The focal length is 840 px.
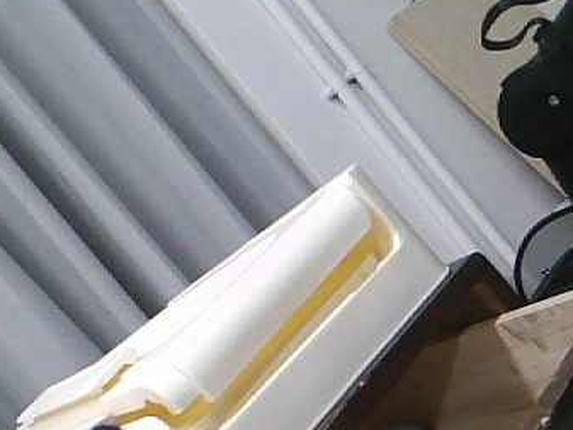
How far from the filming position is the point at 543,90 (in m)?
0.48

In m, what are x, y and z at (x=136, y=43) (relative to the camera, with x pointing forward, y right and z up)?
(1.061, -0.189, 0.216)

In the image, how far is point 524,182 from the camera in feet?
4.21

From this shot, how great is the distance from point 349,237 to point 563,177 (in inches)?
6.79

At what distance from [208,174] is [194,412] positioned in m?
0.73

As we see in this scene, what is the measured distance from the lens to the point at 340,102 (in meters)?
1.16

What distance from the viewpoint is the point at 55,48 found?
3.232 ft

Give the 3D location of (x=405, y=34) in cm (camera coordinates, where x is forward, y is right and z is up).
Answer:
(126.8, 17.6, 26.7)

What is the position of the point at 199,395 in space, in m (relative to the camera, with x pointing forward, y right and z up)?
(0.333, -0.035, -0.072)

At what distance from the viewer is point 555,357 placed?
39.9 centimetres

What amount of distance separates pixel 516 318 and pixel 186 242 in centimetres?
63.7

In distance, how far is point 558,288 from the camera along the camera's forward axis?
53.2cm

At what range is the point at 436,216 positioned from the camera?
3.825 feet

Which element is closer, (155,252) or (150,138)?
(155,252)

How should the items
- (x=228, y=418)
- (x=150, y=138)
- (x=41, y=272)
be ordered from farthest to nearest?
1. (x=150, y=138)
2. (x=41, y=272)
3. (x=228, y=418)

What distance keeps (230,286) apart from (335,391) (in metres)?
0.07

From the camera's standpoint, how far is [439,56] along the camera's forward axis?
1276mm

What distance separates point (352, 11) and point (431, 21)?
0.444ft

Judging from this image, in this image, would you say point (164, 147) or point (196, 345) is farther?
point (164, 147)

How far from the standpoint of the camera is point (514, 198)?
1.26 meters

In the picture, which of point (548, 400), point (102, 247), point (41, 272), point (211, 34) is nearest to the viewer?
point (548, 400)

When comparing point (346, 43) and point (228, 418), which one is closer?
point (228, 418)

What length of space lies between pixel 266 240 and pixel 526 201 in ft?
2.98
